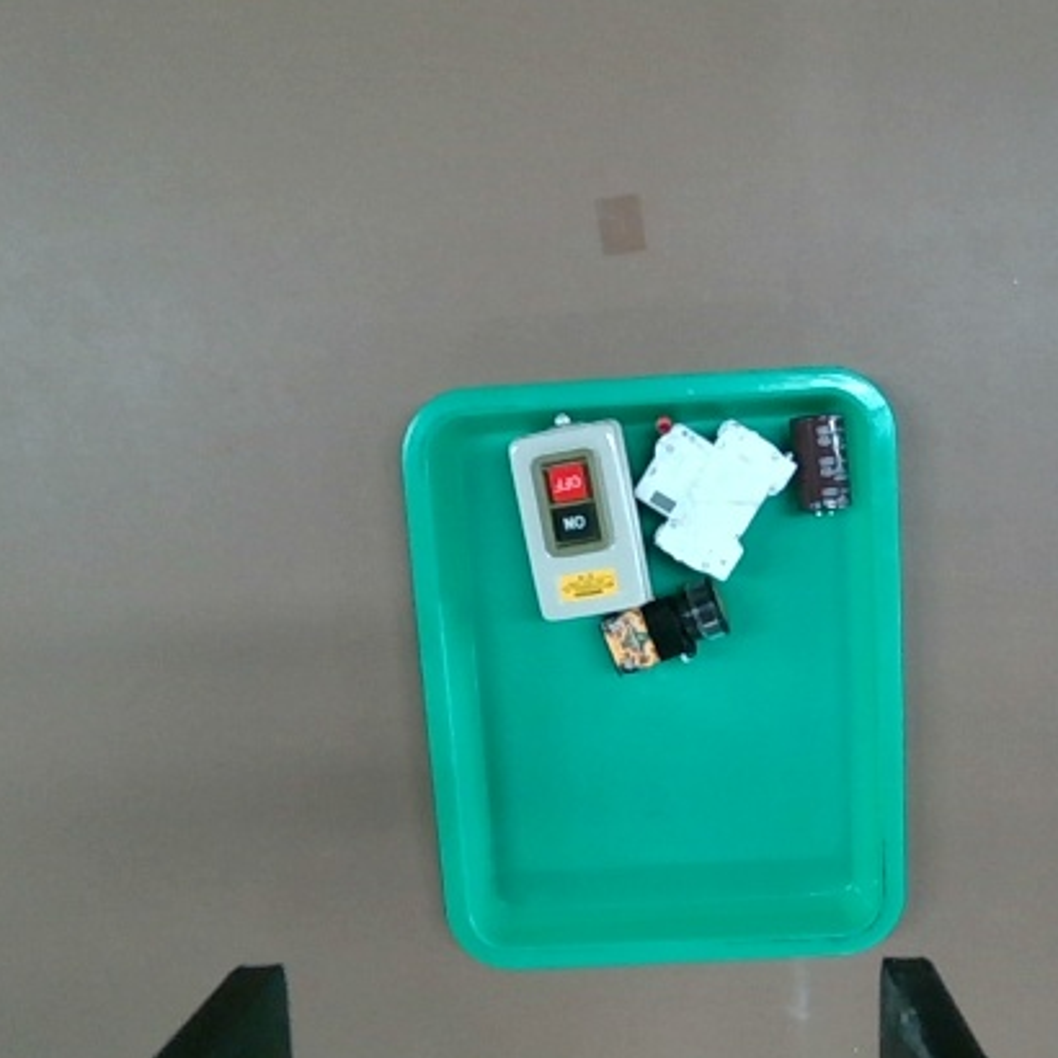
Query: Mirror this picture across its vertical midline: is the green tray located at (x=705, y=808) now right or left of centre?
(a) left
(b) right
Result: (a) left
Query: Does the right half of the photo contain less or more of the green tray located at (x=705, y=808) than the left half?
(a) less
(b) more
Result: (b) more
